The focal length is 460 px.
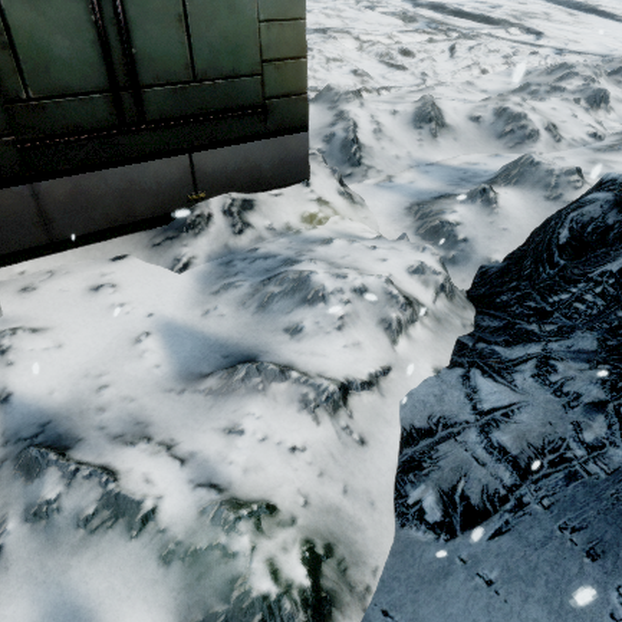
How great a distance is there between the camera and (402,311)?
168 inches

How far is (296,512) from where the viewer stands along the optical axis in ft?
9.68

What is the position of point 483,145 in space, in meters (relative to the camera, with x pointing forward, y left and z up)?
(9.19, -3.43, 3.31)

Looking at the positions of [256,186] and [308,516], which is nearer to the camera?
[308,516]

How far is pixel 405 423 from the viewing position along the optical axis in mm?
3688

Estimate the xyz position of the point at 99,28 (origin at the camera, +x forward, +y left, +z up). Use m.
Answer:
(4.47, 2.14, 2.86)

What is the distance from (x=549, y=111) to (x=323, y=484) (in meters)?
10.3

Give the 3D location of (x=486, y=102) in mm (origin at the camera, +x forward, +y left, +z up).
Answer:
(10326, -3928, 4704)

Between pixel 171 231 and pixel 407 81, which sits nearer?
pixel 171 231

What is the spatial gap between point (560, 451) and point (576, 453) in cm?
9

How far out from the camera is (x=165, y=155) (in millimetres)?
5423

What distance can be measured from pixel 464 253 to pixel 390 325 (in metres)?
2.34

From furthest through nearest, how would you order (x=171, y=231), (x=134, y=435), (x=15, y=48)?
(x=171, y=231) → (x=15, y=48) → (x=134, y=435)

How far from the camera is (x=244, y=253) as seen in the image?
5616 mm

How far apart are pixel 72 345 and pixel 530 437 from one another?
4005 mm

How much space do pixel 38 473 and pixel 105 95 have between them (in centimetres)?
383

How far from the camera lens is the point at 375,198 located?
23.4 ft

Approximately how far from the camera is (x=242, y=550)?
8.30 feet

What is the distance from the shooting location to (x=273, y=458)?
318cm

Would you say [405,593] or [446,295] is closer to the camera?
[405,593]

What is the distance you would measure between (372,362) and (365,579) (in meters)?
1.58

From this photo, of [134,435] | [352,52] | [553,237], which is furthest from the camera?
[352,52]

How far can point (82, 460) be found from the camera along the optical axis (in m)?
3.08
